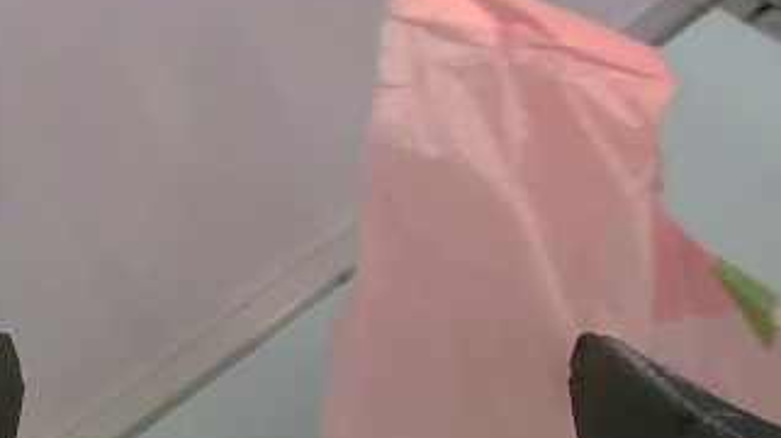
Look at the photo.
I want to know the distance between the gripper fingertips and the bag at (502, 390). In mm, please.
Answer: 45 mm.
